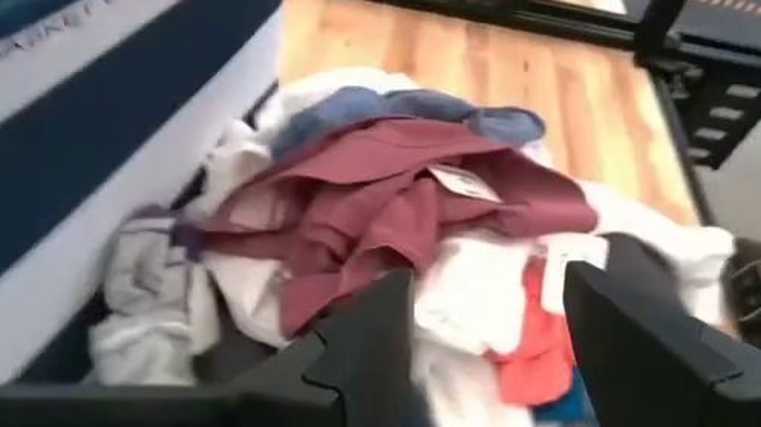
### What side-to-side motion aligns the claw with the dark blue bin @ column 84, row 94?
left 158 mm

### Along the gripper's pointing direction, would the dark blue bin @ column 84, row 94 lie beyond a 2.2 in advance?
yes

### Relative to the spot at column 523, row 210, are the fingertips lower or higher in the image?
lower

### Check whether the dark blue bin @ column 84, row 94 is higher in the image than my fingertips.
yes

